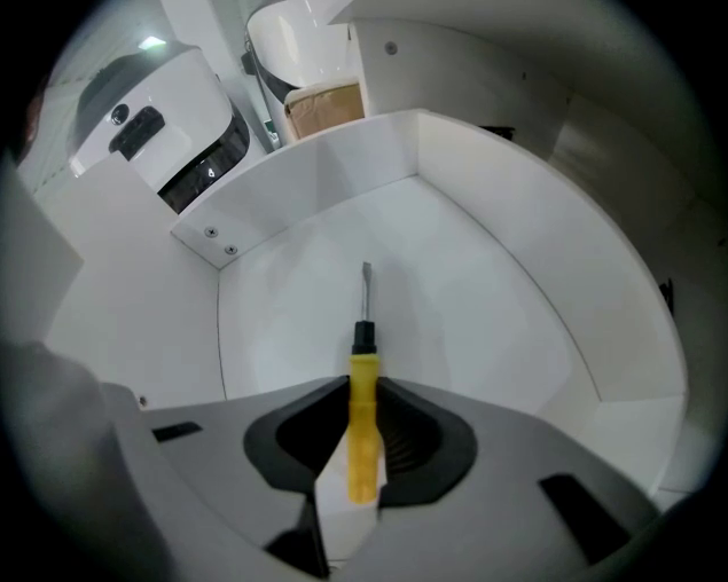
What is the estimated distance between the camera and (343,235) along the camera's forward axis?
0.17 m

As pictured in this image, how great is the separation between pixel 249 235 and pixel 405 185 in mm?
190

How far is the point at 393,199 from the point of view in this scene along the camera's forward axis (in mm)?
177

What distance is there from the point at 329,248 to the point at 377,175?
10.3cm

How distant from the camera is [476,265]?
129 mm

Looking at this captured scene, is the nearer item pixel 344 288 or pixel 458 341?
pixel 458 341

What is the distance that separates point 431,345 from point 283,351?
0.11 meters

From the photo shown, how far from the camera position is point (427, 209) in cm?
16.4

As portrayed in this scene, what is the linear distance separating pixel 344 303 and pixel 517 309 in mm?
139

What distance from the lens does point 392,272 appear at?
0.14m

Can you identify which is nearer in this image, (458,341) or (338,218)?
(458,341)

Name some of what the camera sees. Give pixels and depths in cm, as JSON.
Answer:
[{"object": "open drawer", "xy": [323, 187], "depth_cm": 16.5}, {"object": "yellow screwdriver", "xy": [361, 382], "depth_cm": 10.1}]

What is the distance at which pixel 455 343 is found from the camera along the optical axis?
0.359 ft

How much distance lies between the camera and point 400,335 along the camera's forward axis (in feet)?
0.39

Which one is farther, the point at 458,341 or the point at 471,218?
the point at 471,218

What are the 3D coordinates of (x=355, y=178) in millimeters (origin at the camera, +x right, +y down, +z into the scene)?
(-9, -124, 170)

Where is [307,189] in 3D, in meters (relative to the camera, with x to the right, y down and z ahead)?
(-0.058, -0.105, 0.160)

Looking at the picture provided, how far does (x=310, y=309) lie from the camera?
140mm
